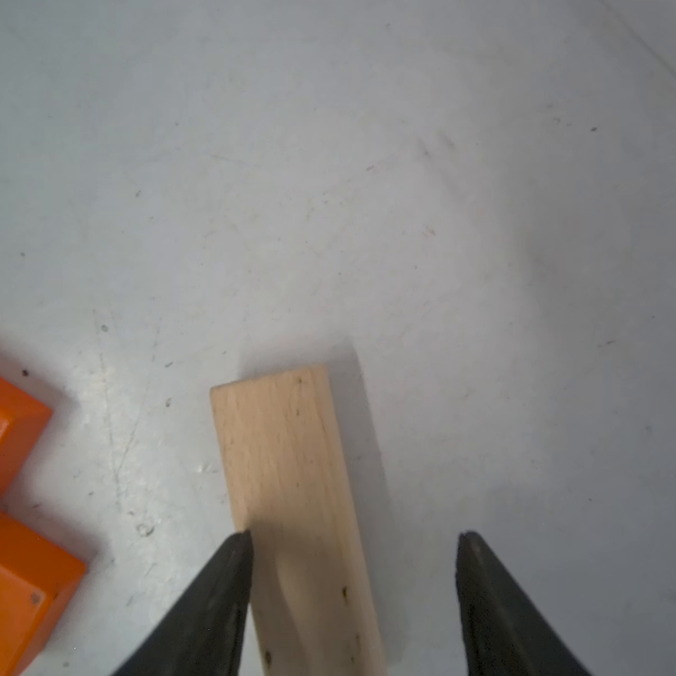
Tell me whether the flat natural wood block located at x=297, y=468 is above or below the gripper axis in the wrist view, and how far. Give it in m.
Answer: up: 0.015 m
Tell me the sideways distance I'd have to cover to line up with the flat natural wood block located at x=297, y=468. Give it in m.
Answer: left: 0.016 m
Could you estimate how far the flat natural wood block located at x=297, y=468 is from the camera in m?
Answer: 0.100 m
